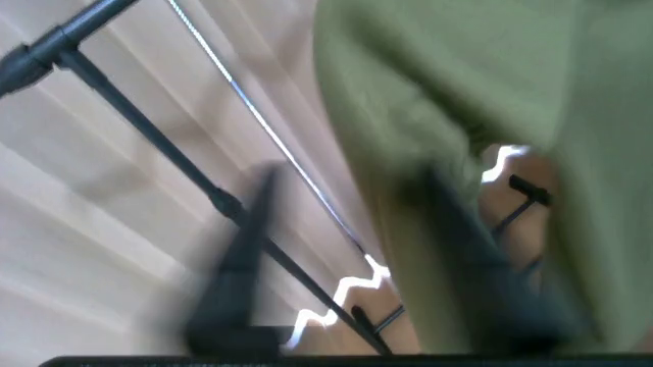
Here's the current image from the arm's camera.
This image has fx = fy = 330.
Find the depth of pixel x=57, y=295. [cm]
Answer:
It's roughly 70.8 centimetres from the lens.
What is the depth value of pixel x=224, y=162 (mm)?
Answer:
Approximately 712 millimetres.
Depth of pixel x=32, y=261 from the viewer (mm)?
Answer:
651 millimetres.
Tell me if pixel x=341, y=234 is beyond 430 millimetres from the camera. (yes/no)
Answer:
Yes
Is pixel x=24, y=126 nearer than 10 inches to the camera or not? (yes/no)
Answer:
No
